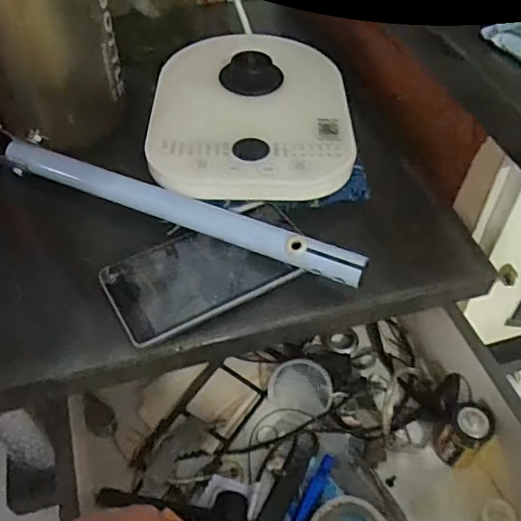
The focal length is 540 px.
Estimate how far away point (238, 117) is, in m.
0.446
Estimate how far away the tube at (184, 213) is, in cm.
39.5
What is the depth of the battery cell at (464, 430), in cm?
42.0
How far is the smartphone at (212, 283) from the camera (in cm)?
37.8
